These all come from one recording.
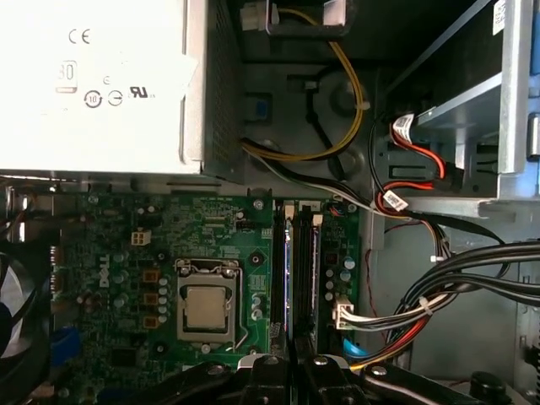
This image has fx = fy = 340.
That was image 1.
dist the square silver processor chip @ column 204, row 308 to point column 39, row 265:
0.12 metres
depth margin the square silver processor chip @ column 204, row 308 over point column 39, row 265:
0.05 metres
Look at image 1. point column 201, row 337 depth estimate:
0.26 metres
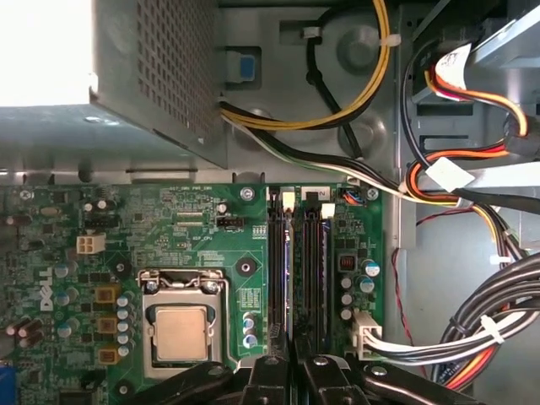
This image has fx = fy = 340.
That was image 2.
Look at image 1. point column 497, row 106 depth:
0.15 metres
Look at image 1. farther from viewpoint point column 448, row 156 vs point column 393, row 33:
point column 448, row 156
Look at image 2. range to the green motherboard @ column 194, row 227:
0.20 metres
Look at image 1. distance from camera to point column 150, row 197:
0.26 metres
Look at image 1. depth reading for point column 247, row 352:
0.27 metres
